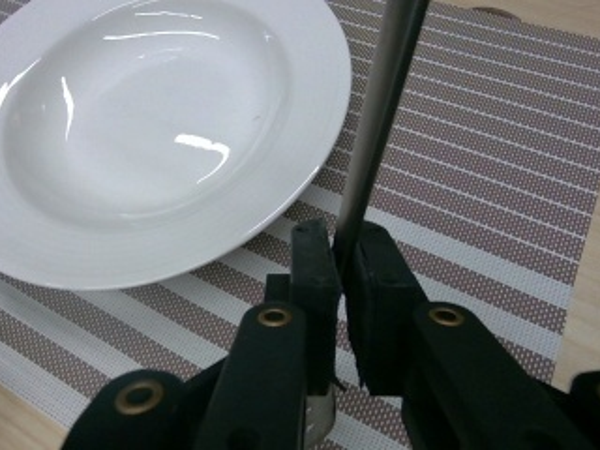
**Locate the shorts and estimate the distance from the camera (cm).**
I'd need a view that shows the shorts, and this one doesn't.

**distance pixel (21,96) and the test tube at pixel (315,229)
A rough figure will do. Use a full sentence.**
No test tube in view, so I can't say.

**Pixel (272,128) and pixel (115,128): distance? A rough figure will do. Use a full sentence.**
In the real scene, pixel (272,128) and pixel (115,128) are separated by 9 cm, point to point.

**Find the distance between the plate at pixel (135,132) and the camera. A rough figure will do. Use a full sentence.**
The range from the camera to the plate at pixel (135,132) is 23 cm.

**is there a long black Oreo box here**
no

